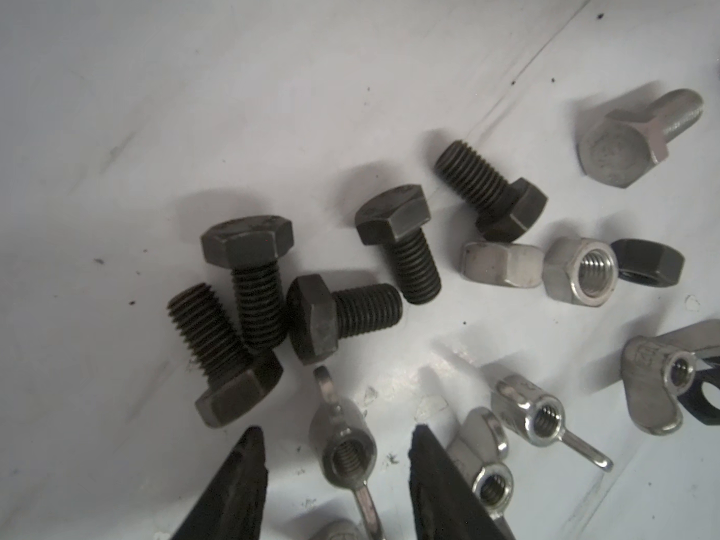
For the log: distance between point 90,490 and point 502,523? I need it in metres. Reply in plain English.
The direct distance between point 90,490 and point 502,523 works out to 0.142 m.
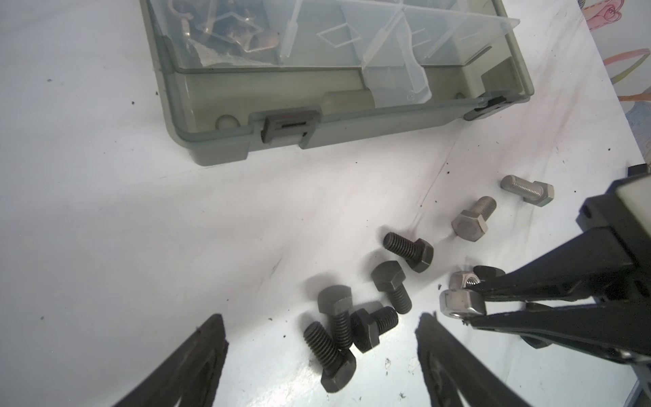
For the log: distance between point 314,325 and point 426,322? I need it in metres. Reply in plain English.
The direct distance between point 314,325 and point 426,322 works out to 0.078 m.
